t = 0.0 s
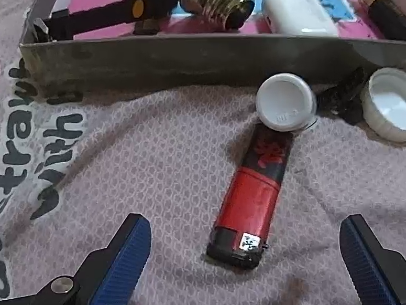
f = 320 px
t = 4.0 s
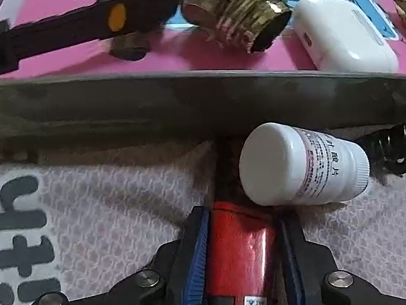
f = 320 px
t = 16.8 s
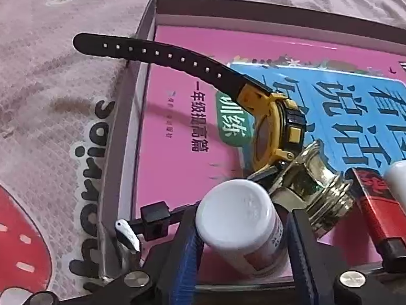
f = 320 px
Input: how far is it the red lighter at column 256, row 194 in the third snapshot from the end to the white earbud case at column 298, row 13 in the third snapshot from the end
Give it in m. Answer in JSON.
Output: {"estimate_m": 0.119}
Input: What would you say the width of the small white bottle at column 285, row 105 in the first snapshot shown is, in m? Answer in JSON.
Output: {"estimate_m": 0.029}
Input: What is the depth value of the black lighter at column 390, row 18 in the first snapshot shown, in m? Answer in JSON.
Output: {"estimate_m": 0.228}
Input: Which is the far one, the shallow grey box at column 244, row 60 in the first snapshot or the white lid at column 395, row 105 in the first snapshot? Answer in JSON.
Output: {"estimate": "white lid"}
